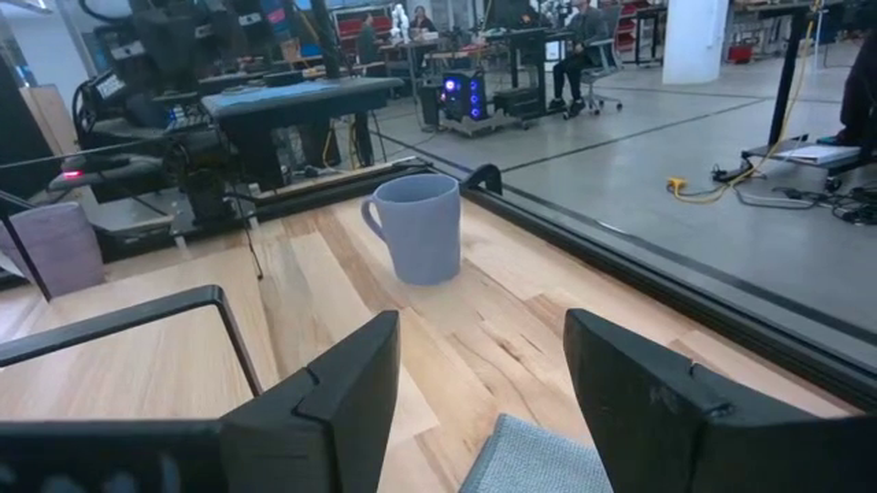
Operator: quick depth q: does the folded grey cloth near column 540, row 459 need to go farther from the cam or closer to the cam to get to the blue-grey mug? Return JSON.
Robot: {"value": "farther"}
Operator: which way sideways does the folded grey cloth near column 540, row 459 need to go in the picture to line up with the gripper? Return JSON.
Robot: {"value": "left"}
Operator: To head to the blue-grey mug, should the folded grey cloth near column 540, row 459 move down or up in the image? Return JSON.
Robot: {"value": "up"}
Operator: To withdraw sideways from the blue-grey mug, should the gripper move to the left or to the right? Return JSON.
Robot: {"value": "right"}
